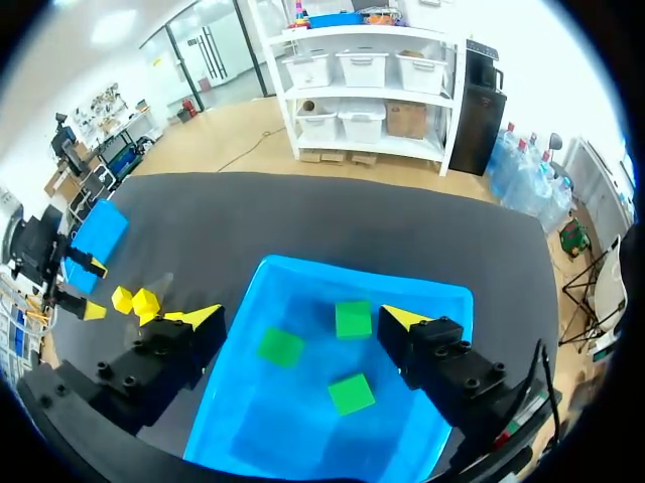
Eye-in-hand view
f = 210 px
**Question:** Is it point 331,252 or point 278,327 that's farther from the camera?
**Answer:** point 331,252

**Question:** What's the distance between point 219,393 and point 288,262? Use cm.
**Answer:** 12.4

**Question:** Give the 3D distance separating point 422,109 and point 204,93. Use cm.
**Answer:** 370.1

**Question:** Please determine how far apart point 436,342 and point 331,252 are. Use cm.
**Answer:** 18.3

